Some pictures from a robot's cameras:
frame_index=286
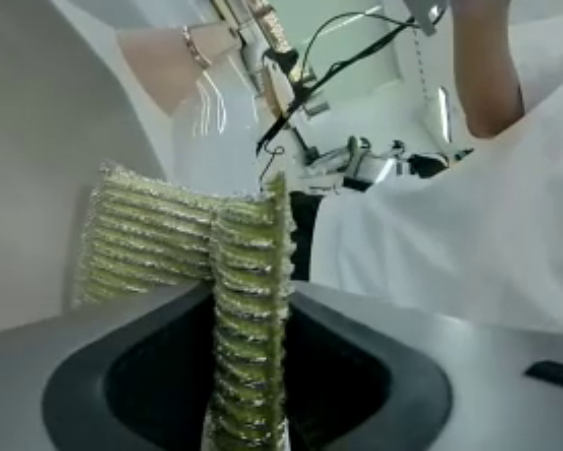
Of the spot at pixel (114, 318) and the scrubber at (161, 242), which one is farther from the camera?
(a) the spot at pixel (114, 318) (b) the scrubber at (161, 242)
(b) the scrubber at (161, 242)
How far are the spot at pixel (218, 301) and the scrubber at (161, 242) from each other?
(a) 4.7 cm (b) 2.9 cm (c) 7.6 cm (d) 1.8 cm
(b) 2.9 cm
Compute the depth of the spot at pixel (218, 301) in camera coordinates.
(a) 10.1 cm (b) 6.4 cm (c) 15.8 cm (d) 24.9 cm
(a) 10.1 cm
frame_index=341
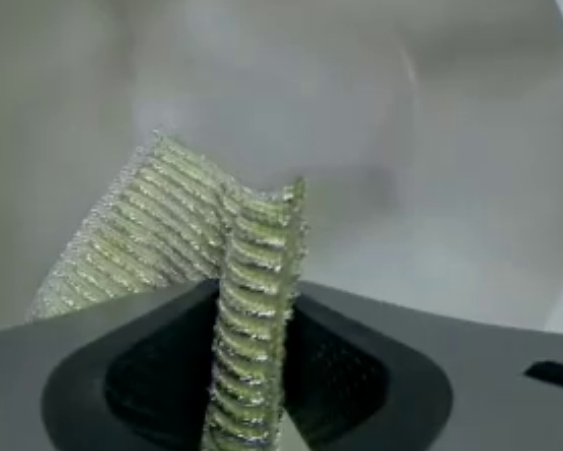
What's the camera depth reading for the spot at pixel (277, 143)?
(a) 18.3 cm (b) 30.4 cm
(a) 18.3 cm
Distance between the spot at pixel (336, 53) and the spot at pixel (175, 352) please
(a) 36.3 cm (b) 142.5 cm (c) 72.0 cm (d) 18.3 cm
(d) 18.3 cm
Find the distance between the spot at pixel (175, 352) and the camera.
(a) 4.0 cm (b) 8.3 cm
(b) 8.3 cm
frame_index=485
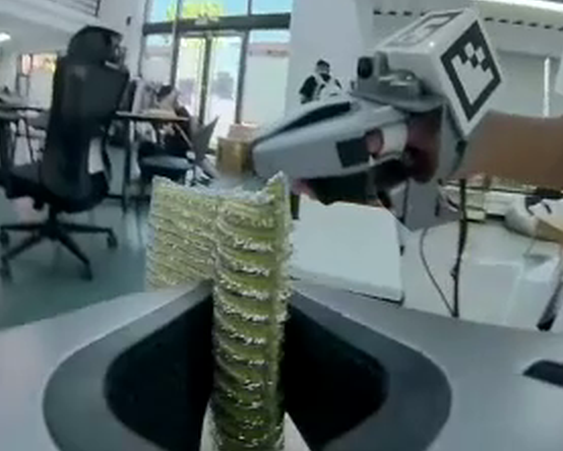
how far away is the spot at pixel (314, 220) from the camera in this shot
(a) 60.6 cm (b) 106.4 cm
(b) 106.4 cm
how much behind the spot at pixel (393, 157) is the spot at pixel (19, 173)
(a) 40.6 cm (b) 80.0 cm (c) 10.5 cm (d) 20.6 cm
(b) 80.0 cm
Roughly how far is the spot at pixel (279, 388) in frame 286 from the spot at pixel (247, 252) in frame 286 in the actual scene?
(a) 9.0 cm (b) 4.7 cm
(b) 4.7 cm
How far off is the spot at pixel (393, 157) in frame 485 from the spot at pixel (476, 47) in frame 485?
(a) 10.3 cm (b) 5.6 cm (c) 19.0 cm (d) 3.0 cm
(a) 10.3 cm
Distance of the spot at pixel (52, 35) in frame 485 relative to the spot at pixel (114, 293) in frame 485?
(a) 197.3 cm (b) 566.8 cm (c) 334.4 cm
(b) 566.8 cm
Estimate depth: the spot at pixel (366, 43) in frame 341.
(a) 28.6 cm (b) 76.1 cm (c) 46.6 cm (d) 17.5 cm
(d) 17.5 cm
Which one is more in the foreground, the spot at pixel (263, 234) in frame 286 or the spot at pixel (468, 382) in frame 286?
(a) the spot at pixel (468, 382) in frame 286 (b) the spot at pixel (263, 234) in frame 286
(a) the spot at pixel (468, 382) in frame 286
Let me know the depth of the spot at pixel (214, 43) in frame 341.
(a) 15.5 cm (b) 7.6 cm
(a) 15.5 cm
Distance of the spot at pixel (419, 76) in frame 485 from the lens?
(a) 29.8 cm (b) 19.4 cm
(b) 19.4 cm
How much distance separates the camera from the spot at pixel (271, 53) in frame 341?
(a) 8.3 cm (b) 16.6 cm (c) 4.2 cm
(b) 16.6 cm
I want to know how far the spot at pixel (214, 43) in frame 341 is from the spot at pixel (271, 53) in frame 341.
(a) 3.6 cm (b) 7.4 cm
(a) 3.6 cm
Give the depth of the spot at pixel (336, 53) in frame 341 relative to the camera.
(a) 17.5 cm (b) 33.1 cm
(a) 17.5 cm
